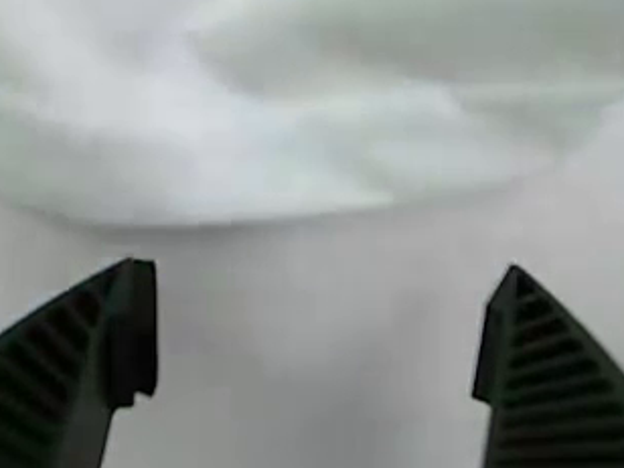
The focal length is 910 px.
what's the real distance point <497, 341> to point <39, 274>
Report lengths in cm. Number only. 8.8
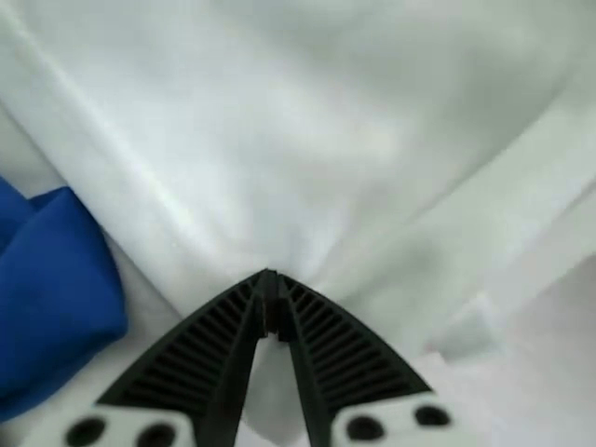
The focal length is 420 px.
what's the real distance point <291, 81> to point <346, 337>
Report lengths in cm. Number only. 6.3
